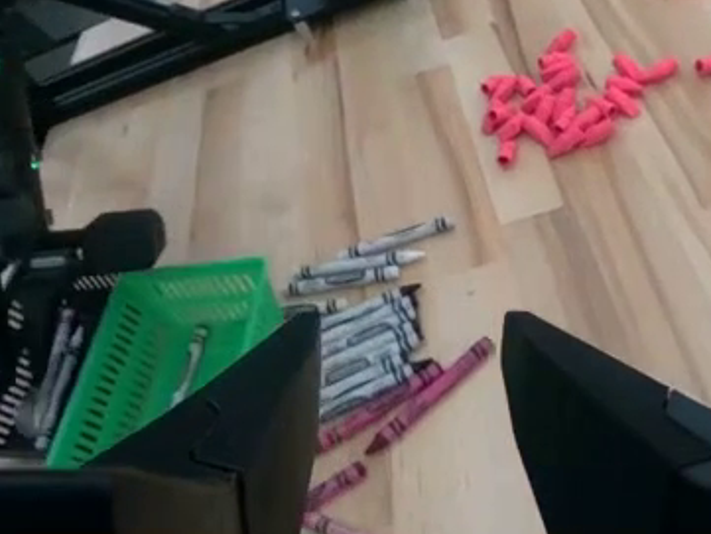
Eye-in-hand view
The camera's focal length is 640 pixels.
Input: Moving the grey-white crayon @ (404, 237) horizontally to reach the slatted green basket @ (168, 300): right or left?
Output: Left
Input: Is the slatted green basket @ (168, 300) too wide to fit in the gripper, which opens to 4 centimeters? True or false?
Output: True
